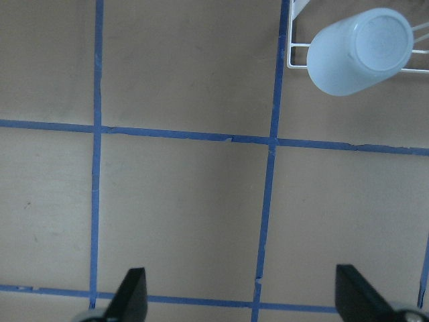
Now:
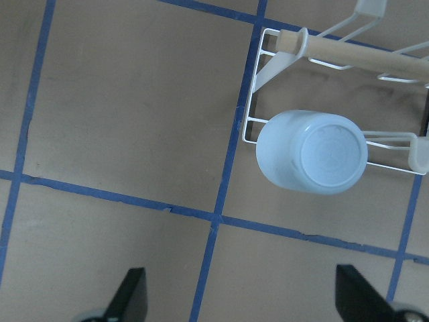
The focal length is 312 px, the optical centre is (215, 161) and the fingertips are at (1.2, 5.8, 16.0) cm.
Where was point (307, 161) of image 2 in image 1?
[361, 51]
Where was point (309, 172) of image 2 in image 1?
[364, 60]
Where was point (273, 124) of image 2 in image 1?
[322, 34]
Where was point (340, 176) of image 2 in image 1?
[392, 60]
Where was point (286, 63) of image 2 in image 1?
out of view
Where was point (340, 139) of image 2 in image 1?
[388, 28]
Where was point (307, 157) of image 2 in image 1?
[361, 48]
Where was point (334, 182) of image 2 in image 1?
[386, 66]
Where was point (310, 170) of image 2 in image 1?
[364, 58]
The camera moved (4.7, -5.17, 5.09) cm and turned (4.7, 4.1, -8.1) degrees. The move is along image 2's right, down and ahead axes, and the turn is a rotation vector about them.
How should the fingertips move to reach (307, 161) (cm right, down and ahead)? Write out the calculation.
In image 1: (361, 51)
Lens distortion: small
With the camera's turn undone = (361, 51) rotated by (-4.7, -4.1, 8.1) degrees = (343, 101)
Parallax in y = 101 - 161 = -60 px
Pixels from centre = 101 - 161 = -60 px
Depth = (focal length * move down - pixels from centre * move ahead) / parallax = (312 * (-5.17) - (-60) * 5.09) / (-60) = (-1613.04 - (-305.4)) / (-60) = -1307.64 / (-60) = 21.8 cm
Right of the camera = (x - centre x) * depth / focal length = (307 - 215) * 21.8 / 312 = 6.4 cm
Down from the camera = (y - centre y) * depth / focal length = (161 - 161) * 21.8 / 312 = 0.0 cm
From the fingertips = (right, down, depth) - fingertips = (6.4, 0.0, 21.8) - (1.2, 5.8, 16.0) = (5.2, -5.8, 5.8) cm
Between the fingers? no
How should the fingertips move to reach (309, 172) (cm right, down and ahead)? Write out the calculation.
In image 1: (364, 60)
Lens distortion: small
With the camera's turn undone = (364, 60) rotated by (-4.7, -4.1, 8.1) degrees = (345, 109)
Parallax in y = 109 - 172 = -63 px
Pixels from centre = 109 - 161 = -52 px
Depth = (focal length * move down - pixels from centre * move ahead) / parallax = (312 * (-5.17) - (-52) * 5.09) / (-63) = (-1613.04 - (-264.68)) / (-63) = -1348.36 / (-63) = 21.4 cm
Right of the camera = (x - centre x) * depth / focal length = (309 - 215) * 21.4 / 312 = 6.4 cm
Down from the camera = (y - centre y) * depth / focal length = (172 - 161) * 21.4 / 312 = 0.8 cm
From the fingertips = (right, down, depth) - fingertips = (6.4, 0.8, 21.4) - (1.2, 5.8, 16.0) = (5.2, -5.0, 5.4) cm
Between the fingers? no
